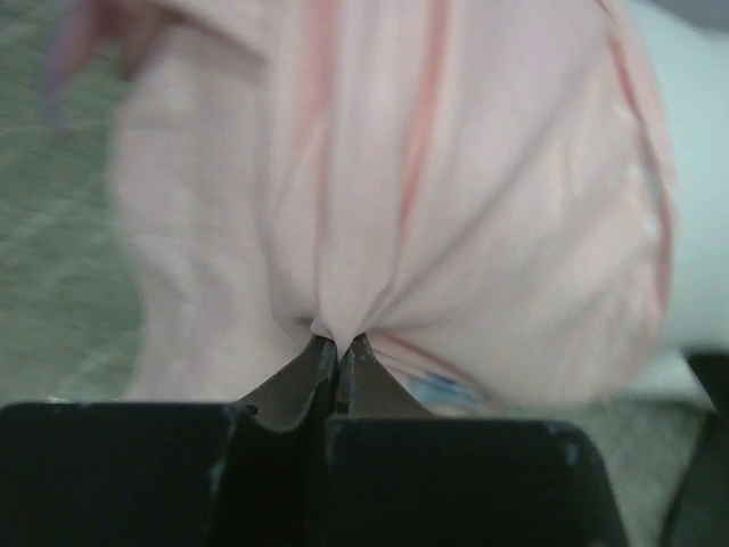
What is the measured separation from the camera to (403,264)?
154 millimetres

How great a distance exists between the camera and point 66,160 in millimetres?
339

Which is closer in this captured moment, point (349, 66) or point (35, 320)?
point (349, 66)

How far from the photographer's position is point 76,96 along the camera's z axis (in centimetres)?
34.7

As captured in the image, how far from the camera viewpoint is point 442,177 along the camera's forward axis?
0.16 meters

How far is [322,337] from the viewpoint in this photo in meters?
0.12

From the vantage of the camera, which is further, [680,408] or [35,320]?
[680,408]

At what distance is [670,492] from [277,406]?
546mm

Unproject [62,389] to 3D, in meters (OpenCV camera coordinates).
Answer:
(-0.217, 0.081, 0.318)

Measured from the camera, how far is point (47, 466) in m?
0.03

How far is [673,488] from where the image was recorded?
0.46 meters

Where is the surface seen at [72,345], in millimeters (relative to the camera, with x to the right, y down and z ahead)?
(-213, 51, 323)

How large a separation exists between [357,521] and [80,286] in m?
0.37

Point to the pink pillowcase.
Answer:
(376, 170)

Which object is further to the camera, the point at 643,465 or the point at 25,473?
the point at 643,465

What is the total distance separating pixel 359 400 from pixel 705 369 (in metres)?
0.32

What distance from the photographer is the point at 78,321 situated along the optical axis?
1.072ft
